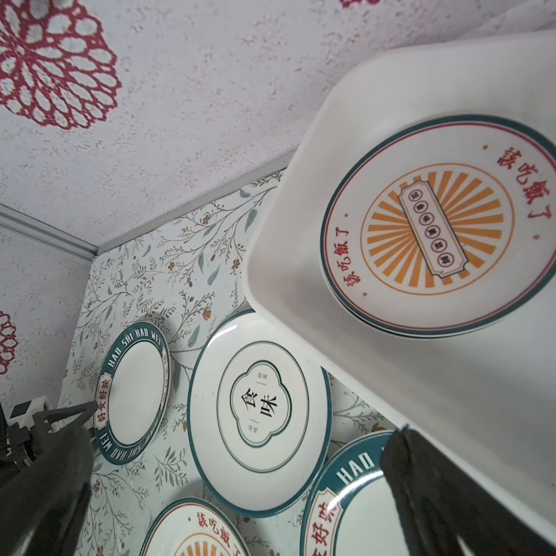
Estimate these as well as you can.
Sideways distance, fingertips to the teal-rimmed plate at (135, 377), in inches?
6.8 in to the left
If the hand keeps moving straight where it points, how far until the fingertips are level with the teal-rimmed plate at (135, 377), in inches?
11.7 in
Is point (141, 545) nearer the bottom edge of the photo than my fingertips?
yes
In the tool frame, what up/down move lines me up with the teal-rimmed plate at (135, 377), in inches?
10.3 in down
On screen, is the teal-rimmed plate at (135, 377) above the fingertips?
yes
